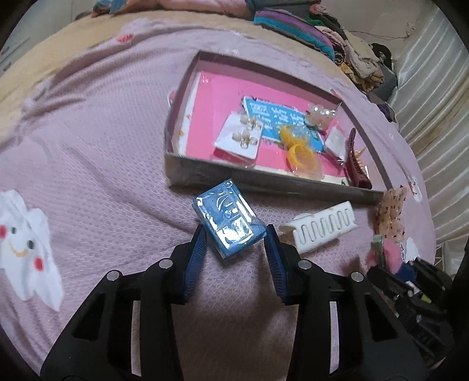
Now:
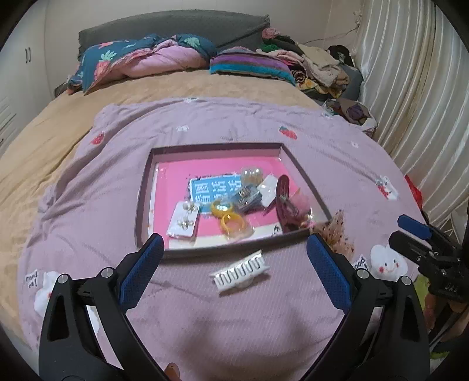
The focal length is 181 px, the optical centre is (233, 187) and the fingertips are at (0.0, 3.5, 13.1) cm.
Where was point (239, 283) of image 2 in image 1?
[324, 242]
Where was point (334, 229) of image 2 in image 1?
[395, 204]
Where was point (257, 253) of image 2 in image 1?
[347, 204]
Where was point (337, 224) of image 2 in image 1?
[398, 200]
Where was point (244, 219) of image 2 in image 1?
[317, 159]
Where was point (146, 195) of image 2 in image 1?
[184, 96]
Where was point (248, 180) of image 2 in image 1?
[315, 120]
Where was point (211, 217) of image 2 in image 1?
[274, 145]
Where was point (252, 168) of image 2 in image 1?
[322, 108]
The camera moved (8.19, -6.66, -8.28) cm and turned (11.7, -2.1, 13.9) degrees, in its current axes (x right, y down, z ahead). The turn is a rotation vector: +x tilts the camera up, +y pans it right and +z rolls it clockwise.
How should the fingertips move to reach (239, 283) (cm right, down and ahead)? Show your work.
In image 1: (324, 242)
Lens distortion: too large to triangulate
Depth: about 19.7 cm
Right of the camera: about 0.6 cm
Down from the camera: about 11.6 cm
From the fingertips = (right, down, depth) - fingertips = (0.6, 11.6, 19.7) - (0.0, 3.5, 13.1) = (0.6, 8.1, 6.6) cm
Between the fingers? no
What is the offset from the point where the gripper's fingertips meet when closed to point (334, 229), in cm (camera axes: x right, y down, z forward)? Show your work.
In image 1: (395, 204)
Lens distortion: too large to triangulate
Depth: about 24.5 cm
Right of the camera: about 15.6 cm
Down from the camera: about 6.7 cm
From the fingertips = (right, down, depth) - fingertips = (15.6, 6.7, 24.5) - (0.0, 3.5, 13.1) = (15.6, 3.2, 11.4) cm
Between the fingers? no
